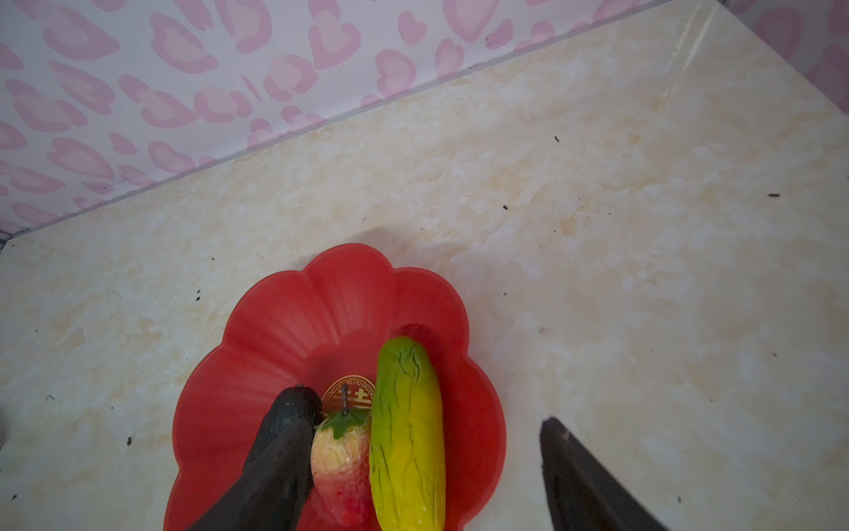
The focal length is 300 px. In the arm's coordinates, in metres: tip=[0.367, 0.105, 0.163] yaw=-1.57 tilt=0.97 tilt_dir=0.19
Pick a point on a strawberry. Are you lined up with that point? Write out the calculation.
Strawberry: at (343, 434)
Spot straight below the gripper: (467, 432)
Gap right in the picture ≈ -0.083 m
Gap up in the picture ≈ -0.001 m
Picture right, in the arm's axes = (cos(yaw), sin(yaw)) = (cos(-1.57), sin(-1.57)) = (0.001, -1.000)
Picture up, in the arm's axes = (-sin(yaw), cos(yaw)) = (1.000, 0.001)
Move = gap right × picture right + gap up × picture up = -0.083 × (0.001, -1.000) + (-0.001) × (1.000, 0.001) = (-0.001, 0.083) m
New position = tip + move = (0.367, 0.105) + (-0.001, 0.083) = (0.366, 0.188) m
Distance to move = √((-0.001)² + 0.083²) = 0.083 m
Lined up (within 0.02 m)? 0.083 ≥ 0.02, so no
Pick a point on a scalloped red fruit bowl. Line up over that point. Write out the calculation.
Scalloped red fruit bowl: at (311, 325)
Spot straight below the gripper: (467, 432)
Gap right in the picture ≈ -0.143 m
Gap up in the picture ≈ 0.084 m
Picture right, in the arm's axes = (cos(yaw), sin(yaw)) = (cos(-1.57), sin(-1.57)) = (0.001, -1.000)
Picture up, in the arm's axes = (-sin(yaw), cos(yaw)) = (1.000, 0.001)
Move = gap right × picture right + gap up × picture up = -0.143 × (0.001, -1.000) + 0.084 × (1.000, 0.001) = (0.084, 0.143) m
New position = tip + move = (0.367, 0.105) + (0.084, 0.143) = (0.451, 0.248) m
Distance to move = √(0.084² + 0.143²) = 0.166 m
Already lined up (within 0.02 m)? 0.166 ≥ 0.02, so no
